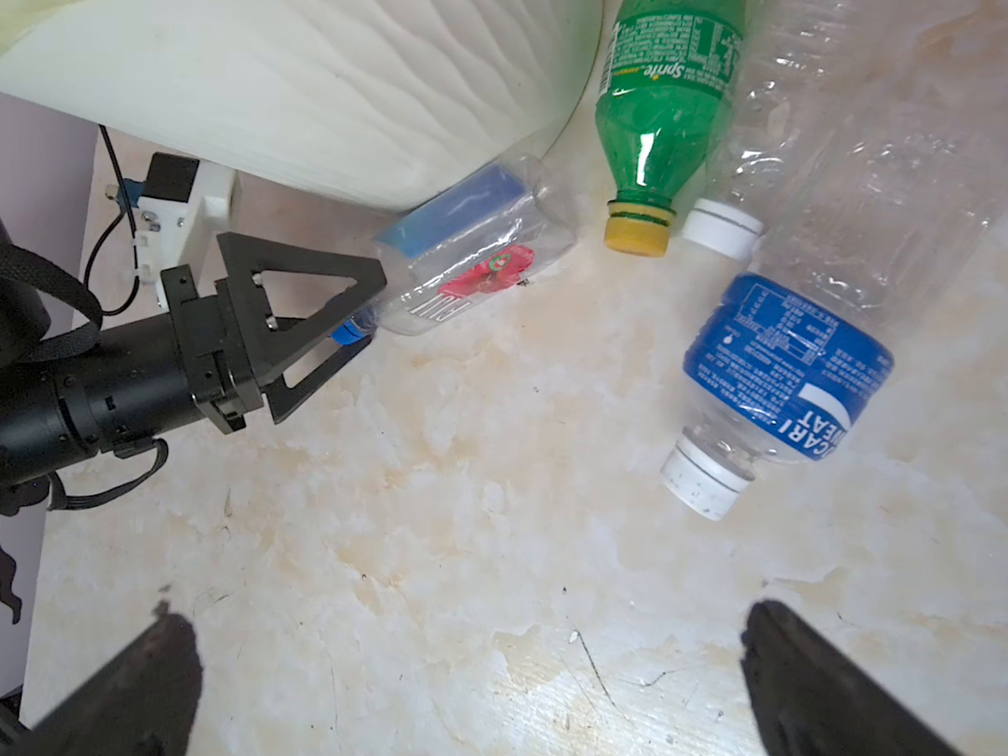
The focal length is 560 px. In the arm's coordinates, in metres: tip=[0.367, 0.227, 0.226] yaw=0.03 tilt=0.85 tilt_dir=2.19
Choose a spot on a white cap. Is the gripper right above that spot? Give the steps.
White cap: pixel (697, 477)
Where the gripper would land: (699, 509)
Offset right in the image ≈ 0.009 m
Offset up in the image ≈ 0.017 m
Image right, in the arm's axes = (cos(yaw), sin(yaw)) = (cos(0.03), sin(0.03)) = (1.000, 0.030)
Image up, in the arm's axes = (-sin(yaw), cos(yaw)) = (-0.030, 1.000)
Move = offset right × image right + offset up × image up = 0.009 × (1.000, 0.030) + 0.017 × (-0.030, 1.000) = (0.008, 0.017) m
Target = tip + move = (0.367, 0.227) + (0.008, 0.017) = (0.375, 0.244) m
Distance to move = √(0.008² + 0.017²) = 0.019 m
Lined up (within 0.02 m)? 0.019 < 0.02, so yes
